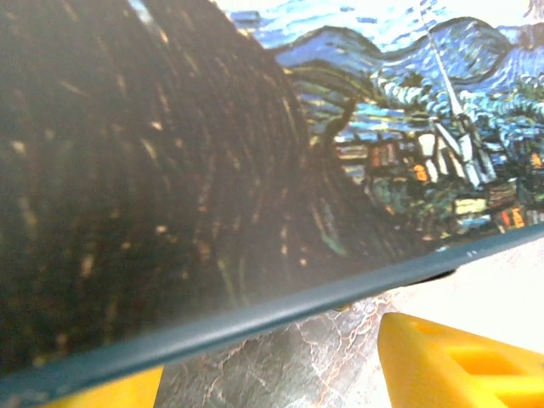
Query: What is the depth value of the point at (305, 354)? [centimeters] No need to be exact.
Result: Looks like 11cm.
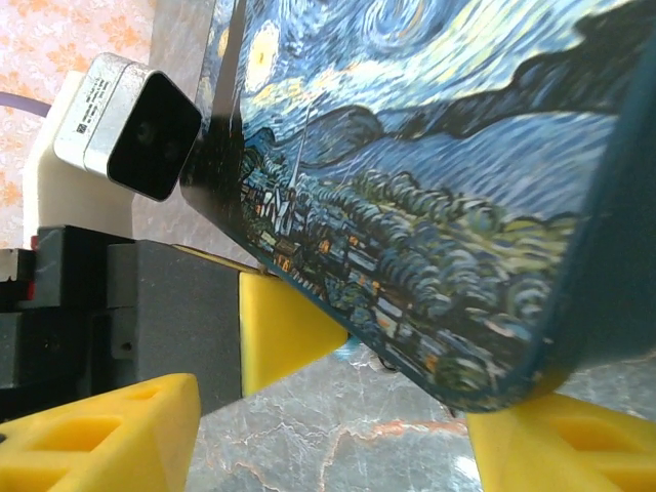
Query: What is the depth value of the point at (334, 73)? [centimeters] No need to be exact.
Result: Looks like 9cm.
